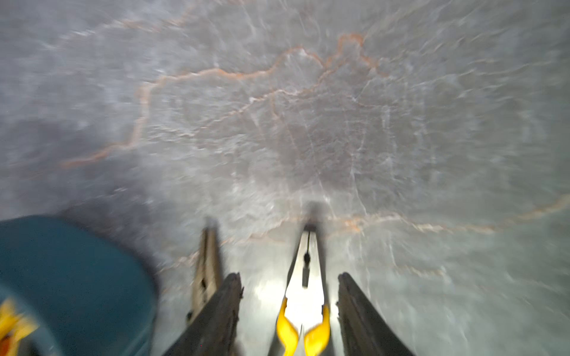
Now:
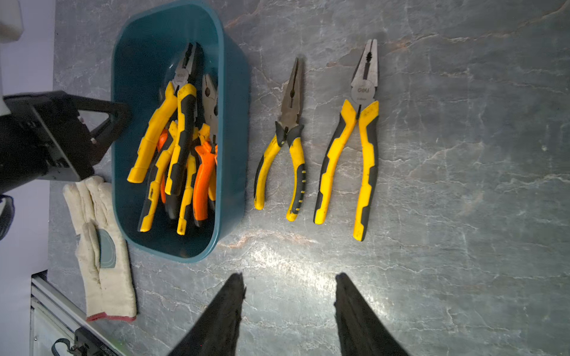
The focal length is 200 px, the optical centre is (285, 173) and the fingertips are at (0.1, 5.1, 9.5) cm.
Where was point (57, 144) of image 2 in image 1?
out of view
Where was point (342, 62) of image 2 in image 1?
[272, 236]
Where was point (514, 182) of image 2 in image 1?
out of view
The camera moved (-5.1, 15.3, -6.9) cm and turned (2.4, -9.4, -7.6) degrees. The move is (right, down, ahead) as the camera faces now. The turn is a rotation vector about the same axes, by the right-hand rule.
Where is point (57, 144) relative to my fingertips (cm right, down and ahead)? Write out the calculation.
In image 1: out of view, so can't triangulate
Depth ~ 15.6 cm
Right of the camera ~ -17.9 cm
Down from the camera ~ -2.1 cm
From the fingertips = (right, down, depth) - fingertips = (-17.9, -2.1, 15.6) - (0.1, 5.1, 9.5) = (-18.0, -7.2, 6.1) cm
Between the fingers? no
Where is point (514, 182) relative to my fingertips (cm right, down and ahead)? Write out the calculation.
In image 1: out of view, so can't triangulate
Depth ~ 16.1 cm
Right of the camera = (x - centre x) * depth / focal length = (514 - 285) * 16.1 / 200 = 18.4 cm
Down from the camera = (y - centre y) * depth / focal length = (182 - 173) * 16.1 / 200 = 0.7 cm
From the fingertips = (right, down, depth) - fingertips = (18.4, 0.7, 16.1) - (0.1, 5.1, 9.5) = (18.3, -4.4, 6.6) cm
Between the fingers? no
